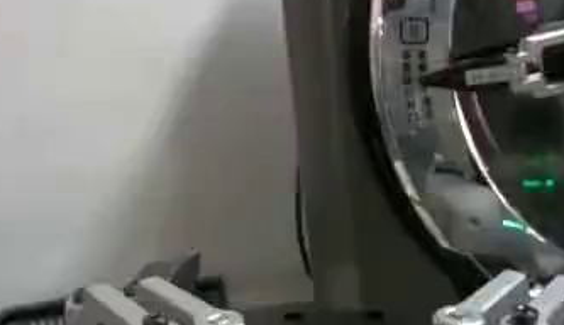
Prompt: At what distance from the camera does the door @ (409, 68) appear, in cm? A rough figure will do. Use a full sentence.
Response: The image puts the door @ (409, 68) at a depth of 44 centimetres.

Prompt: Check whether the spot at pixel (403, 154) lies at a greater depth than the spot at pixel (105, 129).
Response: no

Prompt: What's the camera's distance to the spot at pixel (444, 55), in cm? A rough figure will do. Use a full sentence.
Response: As far as I can tell, the spot at pixel (444, 55) is 44 centimetres from the camera.

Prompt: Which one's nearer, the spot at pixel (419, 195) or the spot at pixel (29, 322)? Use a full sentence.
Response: Comparing the spot at pixel (419, 195) with the spot at pixel (29, 322), the nearer to the camera is the spot at pixel (419, 195).

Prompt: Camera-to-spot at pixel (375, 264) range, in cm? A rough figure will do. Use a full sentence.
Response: The camera sees the spot at pixel (375, 264) at a depth of 51 centimetres.

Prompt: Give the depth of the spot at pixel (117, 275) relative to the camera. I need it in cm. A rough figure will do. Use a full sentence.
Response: The image puts the spot at pixel (117, 275) at a depth of 134 centimetres.

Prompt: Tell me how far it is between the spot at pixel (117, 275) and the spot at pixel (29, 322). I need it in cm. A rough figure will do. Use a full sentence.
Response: The vector from the spot at pixel (117, 275) to the spot at pixel (29, 322) has a length of 29 centimetres.

